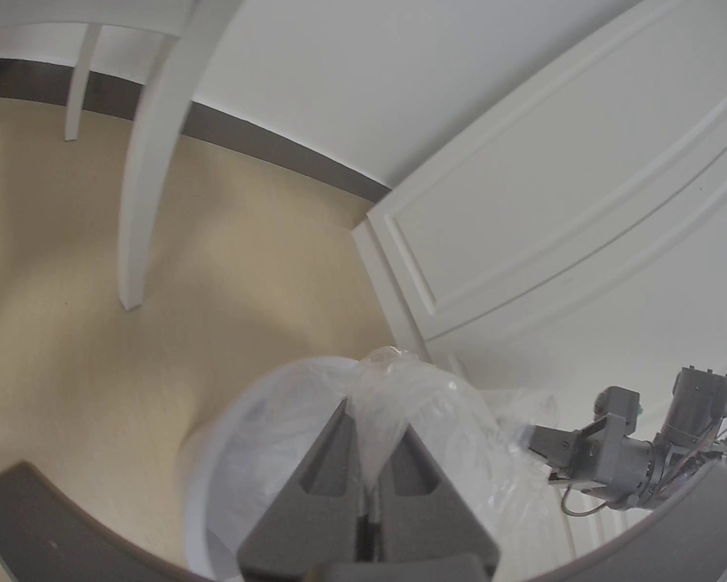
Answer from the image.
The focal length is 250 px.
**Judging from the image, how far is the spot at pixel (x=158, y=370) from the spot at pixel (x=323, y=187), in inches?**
roughly 27.8 inches

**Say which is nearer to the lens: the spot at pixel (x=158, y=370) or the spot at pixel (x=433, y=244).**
the spot at pixel (x=158, y=370)

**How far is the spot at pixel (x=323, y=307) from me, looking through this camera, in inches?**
roughly 21.9 inches

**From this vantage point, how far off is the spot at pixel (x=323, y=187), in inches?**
roughly 31.2 inches

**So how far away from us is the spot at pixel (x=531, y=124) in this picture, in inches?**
roughly 16.2 inches

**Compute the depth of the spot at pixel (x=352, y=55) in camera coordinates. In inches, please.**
roughly 17.0 inches

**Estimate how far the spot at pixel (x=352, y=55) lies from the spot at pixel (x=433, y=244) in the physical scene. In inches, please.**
roughly 19.6 inches

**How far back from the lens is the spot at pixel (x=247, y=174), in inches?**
roughly 22.1 inches

